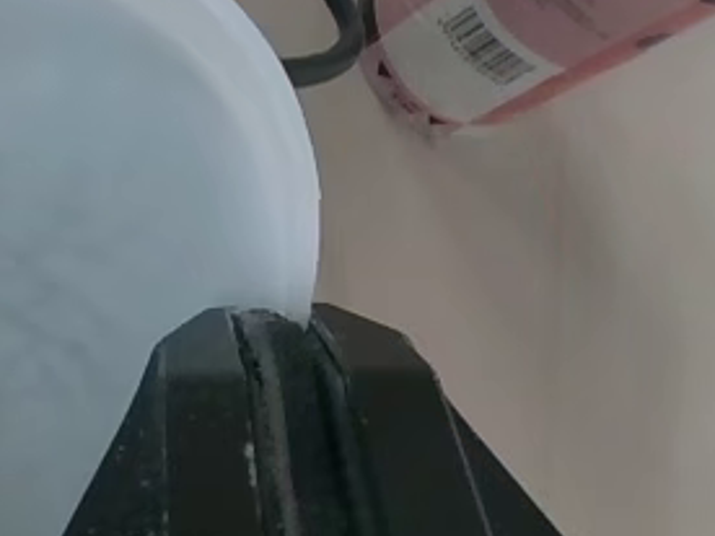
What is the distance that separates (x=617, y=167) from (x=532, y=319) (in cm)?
7.7

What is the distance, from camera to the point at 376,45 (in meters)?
0.314

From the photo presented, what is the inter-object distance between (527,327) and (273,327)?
0.265 metres

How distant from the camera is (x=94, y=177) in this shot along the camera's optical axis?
10.6 cm

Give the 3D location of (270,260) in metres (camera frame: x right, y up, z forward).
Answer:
(-0.009, 0.001, 0.102)

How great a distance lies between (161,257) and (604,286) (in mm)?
279

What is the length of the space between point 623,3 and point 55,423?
19.5cm

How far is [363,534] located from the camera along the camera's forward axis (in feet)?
0.207

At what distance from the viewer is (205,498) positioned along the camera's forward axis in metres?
0.063

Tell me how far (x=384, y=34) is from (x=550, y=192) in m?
0.088

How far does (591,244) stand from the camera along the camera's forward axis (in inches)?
14.43

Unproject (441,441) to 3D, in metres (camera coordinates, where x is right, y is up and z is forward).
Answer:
(0.005, -0.012, 0.070)

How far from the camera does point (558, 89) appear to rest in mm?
293

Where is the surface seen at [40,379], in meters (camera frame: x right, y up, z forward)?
(-0.034, -0.012, 0.105)

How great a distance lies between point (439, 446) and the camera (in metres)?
0.070

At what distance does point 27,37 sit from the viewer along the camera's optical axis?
100 millimetres

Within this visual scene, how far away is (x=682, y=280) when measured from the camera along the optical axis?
39.0 centimetres
